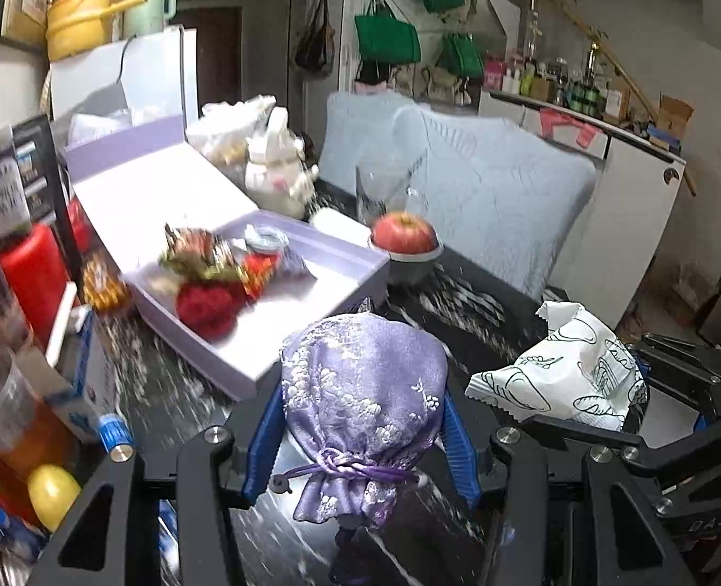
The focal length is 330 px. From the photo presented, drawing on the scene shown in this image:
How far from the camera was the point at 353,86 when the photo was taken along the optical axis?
180.5 cm

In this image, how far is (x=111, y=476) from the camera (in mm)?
54

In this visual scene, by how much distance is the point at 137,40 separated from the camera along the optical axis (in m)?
0.612

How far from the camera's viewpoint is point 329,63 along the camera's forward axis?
6.155 ft

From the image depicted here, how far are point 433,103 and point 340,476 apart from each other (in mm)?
2668

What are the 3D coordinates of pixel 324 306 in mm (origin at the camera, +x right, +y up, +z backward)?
(-42, -16, -386)

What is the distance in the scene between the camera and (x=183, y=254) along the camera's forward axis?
1.009 ft

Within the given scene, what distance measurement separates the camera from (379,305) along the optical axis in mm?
399

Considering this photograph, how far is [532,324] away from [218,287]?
1.249ft

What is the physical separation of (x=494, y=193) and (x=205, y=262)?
50.9 centimetres

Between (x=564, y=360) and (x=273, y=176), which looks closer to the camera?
(x=564, y=360)

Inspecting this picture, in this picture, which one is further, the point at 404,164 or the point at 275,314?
the point at 404,164

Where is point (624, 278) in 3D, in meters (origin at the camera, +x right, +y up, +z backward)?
(1.303, 0.063, -1.254)

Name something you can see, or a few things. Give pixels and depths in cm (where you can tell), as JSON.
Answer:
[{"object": "lilac embroidered pouch", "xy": [360, 395], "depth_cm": 9.4}, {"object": "metal bowl", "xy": [413, 268], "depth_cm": 39.9}, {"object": "open lilac box", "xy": [263, 319], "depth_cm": 36.1}, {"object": "black marble table", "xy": [473, 298], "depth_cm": 42.3}, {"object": "red container", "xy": [36, 276]}, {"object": "white teapot", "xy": [279, 174], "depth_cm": 46.8}]

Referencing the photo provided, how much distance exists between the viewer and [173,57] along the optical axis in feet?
2.384

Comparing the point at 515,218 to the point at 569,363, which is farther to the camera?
the point at 515,218

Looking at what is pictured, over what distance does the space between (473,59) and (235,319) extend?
8.745ft

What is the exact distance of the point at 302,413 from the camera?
93 mm
